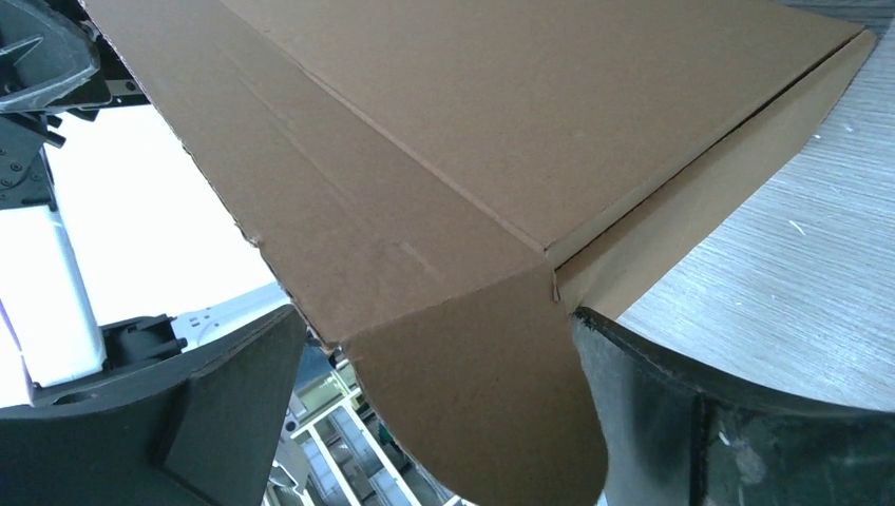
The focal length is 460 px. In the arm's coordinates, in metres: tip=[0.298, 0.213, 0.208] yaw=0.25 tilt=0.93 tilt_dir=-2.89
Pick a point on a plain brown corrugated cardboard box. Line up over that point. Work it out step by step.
Plain brown corrugated cardboard box: at (430, 141)
Spot straight below the gripper: (751, 111)
Offset right in the picture ≈ -0.025 m
Offset up in the picture ≈ 0.046 m, ignoring height (the point only appears below the landing spot because of the viewpoint)
Picture right, in the arm's axes = (cos(yaw), sin(yaw)) = (cos(0.25), sin(0.25)) = (0.969, 0.247)
Picture up, in the arm's axes = (-sin(yaw), cos(yaw)) = (-0.247, 0.969)
Move = offset right × picture right + offset up × picture up = -0.025 × (0.969, 0.247) + 0.046 × (-0.247, 0.969) = (-0.036, 0.038) m
New position = tip + move = (0.298, 0.213) + (-0.036, 0.038) = (0.262, 0.251) m
Distance to move = √((-0.036)² + 0.038²) = 0.052 m
Lined up before the move (within 0.02 m)? 0.052 ≥ 0.02, so no
